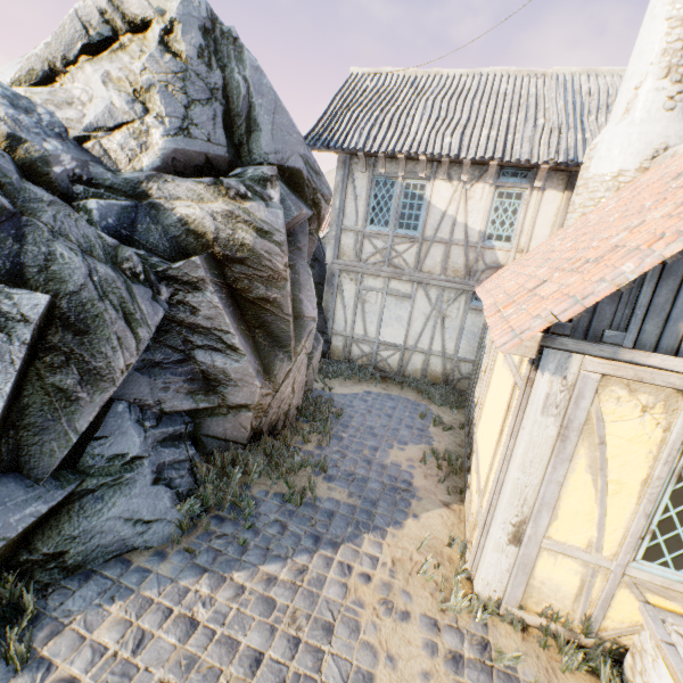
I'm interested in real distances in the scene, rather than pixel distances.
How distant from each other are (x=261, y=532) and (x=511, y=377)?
372cm

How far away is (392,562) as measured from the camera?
443 cm

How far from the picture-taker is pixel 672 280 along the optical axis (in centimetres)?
293

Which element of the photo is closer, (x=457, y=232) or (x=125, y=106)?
(x=125, y=106)

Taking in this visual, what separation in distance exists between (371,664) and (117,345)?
417cm

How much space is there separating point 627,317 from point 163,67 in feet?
21.8

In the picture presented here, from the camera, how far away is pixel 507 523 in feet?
12.4

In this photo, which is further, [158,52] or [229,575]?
[158,52]

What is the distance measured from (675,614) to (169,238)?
23.6 feet

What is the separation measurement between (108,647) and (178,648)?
59 cm

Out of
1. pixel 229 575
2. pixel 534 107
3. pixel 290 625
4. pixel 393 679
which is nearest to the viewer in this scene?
pixel 393 679

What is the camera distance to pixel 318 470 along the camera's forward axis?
5.98 meters

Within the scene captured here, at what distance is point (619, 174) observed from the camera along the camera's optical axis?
22.7ft

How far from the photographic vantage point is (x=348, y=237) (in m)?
10.1

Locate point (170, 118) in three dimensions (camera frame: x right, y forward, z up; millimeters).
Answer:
(-2421, 5169, 3138)

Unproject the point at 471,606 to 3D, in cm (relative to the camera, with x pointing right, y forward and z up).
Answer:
(139, 385, -282)

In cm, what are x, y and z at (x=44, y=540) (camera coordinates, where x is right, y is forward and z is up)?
(-307, 374, -206)

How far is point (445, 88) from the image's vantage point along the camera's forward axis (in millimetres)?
10468

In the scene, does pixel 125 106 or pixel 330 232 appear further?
pixel 330 232

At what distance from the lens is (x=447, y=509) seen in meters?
5.50

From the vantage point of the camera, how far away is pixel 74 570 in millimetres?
3763

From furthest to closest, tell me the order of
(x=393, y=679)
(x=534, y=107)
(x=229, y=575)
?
(x=534, y=107), (x=229, y=575), (x=393, y=679)

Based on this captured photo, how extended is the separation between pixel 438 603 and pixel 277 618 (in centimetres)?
174
